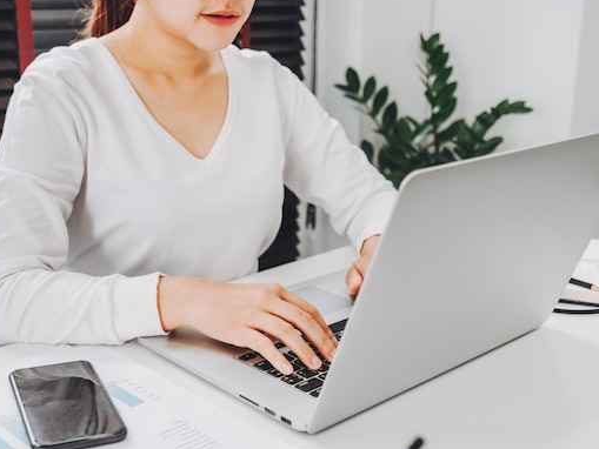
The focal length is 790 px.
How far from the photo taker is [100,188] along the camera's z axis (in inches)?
44.9

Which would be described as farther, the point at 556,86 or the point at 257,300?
the point at 556,86

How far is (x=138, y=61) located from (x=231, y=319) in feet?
1.76

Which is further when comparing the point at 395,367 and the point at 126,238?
the point at 126,238

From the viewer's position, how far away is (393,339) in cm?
72

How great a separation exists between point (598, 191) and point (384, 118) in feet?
4.86

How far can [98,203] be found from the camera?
1151 millimetres

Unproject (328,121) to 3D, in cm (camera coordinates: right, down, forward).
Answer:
(5, -19, 146)

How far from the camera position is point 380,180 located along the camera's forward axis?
1434 millimetres

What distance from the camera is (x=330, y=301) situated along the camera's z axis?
3.48 feet

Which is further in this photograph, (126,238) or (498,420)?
(126,238)

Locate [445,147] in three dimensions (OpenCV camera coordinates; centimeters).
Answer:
(43, -23, 232)

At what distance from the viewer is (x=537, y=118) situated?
224cm

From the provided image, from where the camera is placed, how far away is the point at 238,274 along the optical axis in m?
1.33

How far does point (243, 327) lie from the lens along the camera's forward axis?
87 centimetres

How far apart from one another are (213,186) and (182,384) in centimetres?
46

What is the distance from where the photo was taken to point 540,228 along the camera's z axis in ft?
2.69

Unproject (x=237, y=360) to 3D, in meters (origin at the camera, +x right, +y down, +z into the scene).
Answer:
(-0.07, 0.15, 0.87)

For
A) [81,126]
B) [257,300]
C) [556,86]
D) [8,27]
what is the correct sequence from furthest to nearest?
1. [556,86]
2. [8,27]
3. [81,126]
4. [257,300]

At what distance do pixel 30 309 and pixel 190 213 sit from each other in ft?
1.08

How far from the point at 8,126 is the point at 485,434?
0.73 metres

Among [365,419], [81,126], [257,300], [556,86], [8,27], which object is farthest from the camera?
[556,86]

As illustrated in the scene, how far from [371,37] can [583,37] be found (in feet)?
1.91
